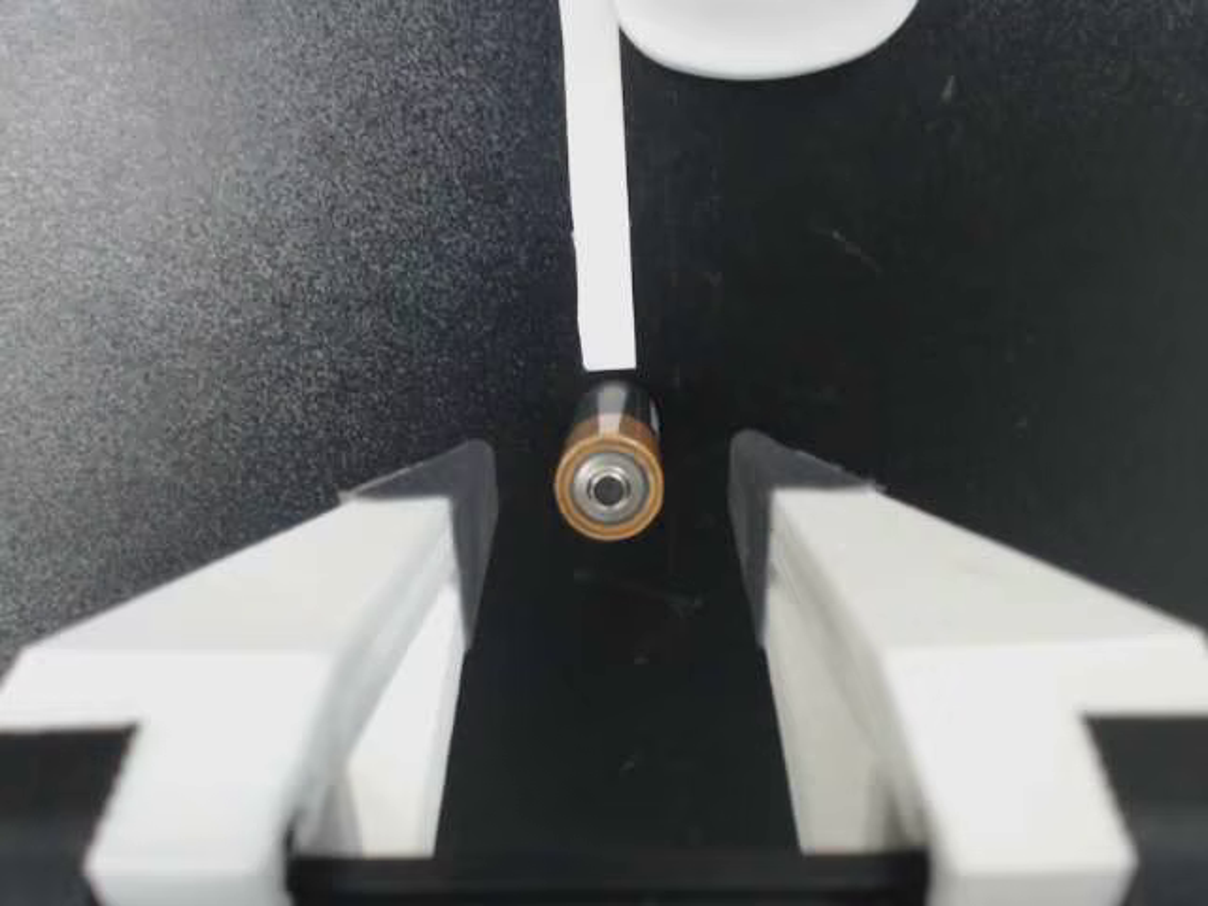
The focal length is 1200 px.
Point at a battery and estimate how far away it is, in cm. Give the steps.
Location: (610, 470)
Opposite edges: (559, 460), (659, 460)
Apparent size = 659 − 559 = 100 px
Actual size ≈ 1.3 cm
Distance = focal length × actual size ÷ apparent size = 1200 × 1.3 ÷ 100 = 15.6 cm
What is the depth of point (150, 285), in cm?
19.6
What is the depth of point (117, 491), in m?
0.205
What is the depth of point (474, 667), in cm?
21.1
